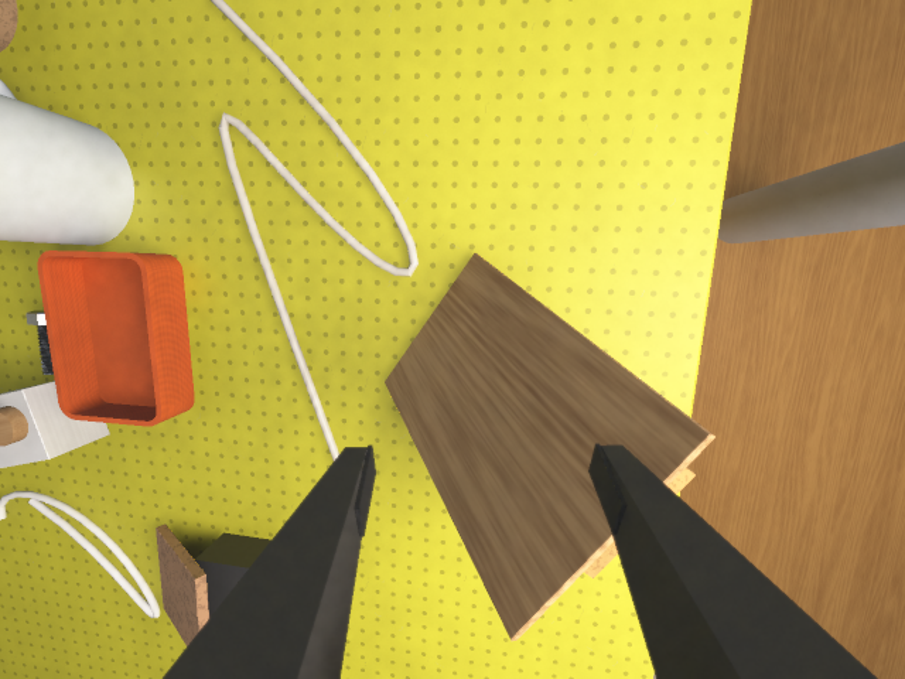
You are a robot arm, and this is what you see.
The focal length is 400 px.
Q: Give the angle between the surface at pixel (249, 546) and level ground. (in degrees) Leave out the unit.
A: 90
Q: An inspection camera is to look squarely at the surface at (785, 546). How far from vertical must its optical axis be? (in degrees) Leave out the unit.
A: 0
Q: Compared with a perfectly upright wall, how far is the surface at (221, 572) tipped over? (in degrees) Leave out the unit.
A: 89
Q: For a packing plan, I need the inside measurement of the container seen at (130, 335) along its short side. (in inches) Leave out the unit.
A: 2.8
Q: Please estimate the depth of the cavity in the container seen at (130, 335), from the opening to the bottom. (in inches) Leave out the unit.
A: 1.0
